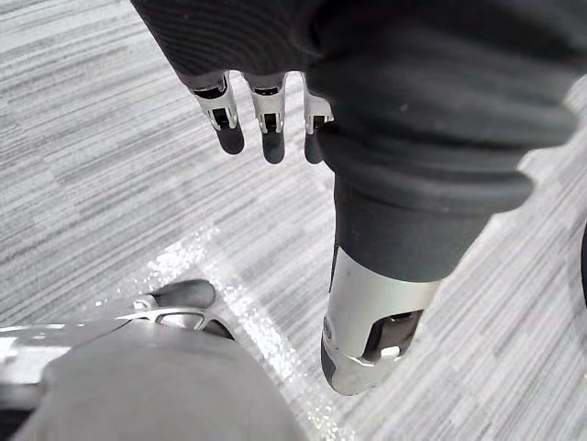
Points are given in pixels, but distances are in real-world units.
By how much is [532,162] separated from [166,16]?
3.817 feet

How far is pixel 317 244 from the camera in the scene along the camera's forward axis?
0.61 metres

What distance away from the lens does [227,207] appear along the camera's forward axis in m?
0.56

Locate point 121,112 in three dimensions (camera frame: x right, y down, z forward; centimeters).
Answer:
(-34.3, -22.1, 52.8)

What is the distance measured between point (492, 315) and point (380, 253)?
33.64 inches

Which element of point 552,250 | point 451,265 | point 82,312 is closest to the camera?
point 451,265

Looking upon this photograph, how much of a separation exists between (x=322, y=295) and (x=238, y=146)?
0.45 metres

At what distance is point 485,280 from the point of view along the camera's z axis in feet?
2.46

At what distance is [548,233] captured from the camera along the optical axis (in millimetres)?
870

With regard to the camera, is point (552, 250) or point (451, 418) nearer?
point (451, 418)

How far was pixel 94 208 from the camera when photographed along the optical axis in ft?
1.61

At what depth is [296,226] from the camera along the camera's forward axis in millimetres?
604

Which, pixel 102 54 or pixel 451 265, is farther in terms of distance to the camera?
pixel 102 54

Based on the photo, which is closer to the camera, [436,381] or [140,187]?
[140,187]

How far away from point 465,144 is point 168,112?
0.62m

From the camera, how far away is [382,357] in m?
0.09

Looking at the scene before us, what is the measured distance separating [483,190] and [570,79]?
0.02m

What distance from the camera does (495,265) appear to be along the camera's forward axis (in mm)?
773

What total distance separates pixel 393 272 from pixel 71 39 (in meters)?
0.75

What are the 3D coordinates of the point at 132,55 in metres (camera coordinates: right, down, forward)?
(-0.336, -0.344, 0.550)

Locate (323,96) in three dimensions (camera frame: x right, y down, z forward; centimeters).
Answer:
(0.5, -3.1, 6.6)

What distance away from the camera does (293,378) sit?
551 mm

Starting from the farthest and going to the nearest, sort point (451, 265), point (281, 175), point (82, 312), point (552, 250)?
point (552, 250) → point (281, 175) → point (82, 312) → point (451, 265)
